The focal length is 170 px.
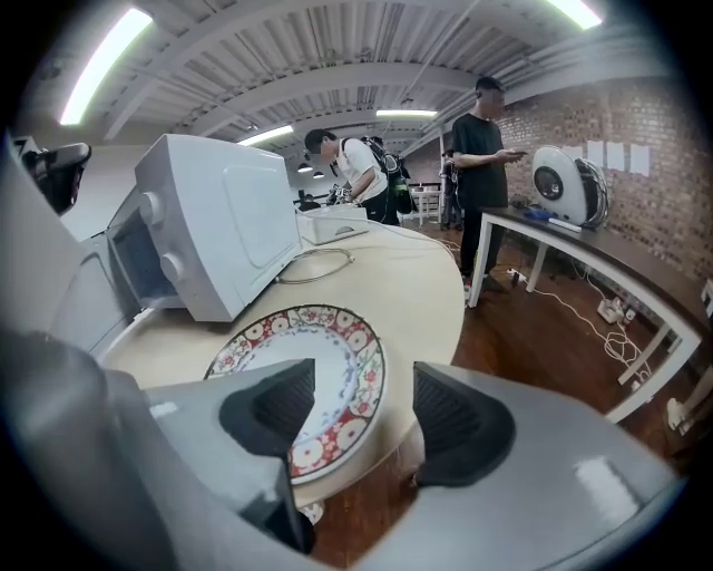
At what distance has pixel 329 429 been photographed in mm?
90

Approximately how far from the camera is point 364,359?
0.426 feet

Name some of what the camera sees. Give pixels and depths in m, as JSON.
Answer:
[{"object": "plate", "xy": [333, 356], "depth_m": 0.147}]

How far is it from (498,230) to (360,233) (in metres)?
1.117

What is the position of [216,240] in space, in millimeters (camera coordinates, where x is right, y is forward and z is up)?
(-172, 163, 50)

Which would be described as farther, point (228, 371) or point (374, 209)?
point (374, 209)

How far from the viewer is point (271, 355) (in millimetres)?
156

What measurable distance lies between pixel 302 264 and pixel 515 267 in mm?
2150

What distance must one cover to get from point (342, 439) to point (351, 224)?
525 mm

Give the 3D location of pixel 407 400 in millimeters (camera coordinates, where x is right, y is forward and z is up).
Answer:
(34, 106, -86)

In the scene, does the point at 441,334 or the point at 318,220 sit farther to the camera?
the point at 318,220

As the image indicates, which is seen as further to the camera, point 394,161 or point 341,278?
point 394,161

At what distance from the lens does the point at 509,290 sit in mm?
1198

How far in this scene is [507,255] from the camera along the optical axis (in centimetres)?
172.5

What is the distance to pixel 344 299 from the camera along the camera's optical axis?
0.235m

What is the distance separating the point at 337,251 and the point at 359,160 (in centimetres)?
107.7

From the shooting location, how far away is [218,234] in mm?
166

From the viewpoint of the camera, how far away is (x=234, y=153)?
0.569ft
